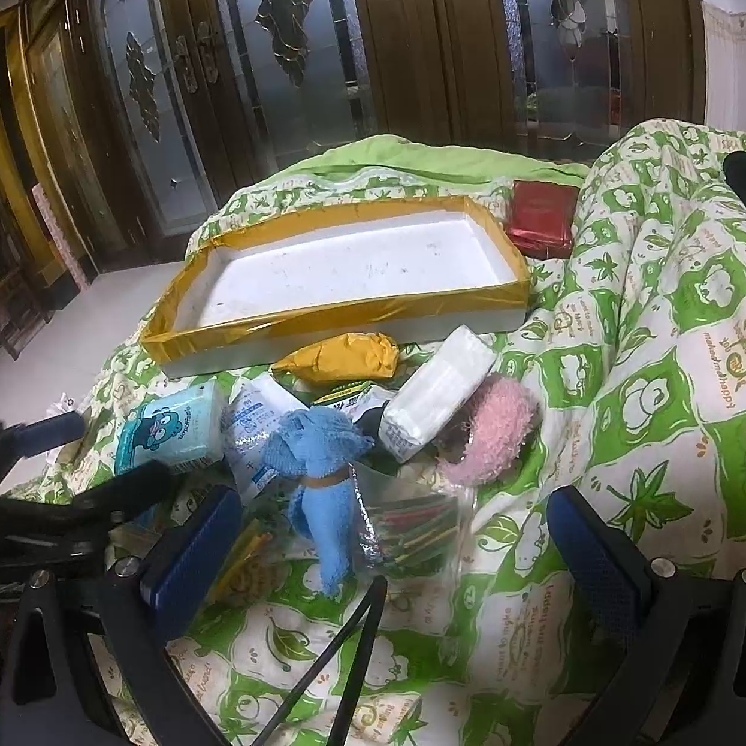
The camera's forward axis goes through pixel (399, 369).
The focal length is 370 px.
Along the camera axes (x right, y down, z forward), how far is the yellow packet from the camera in each direction? Give signed values in inches.
Answer:
[-1.0, -0.5, 8.0]
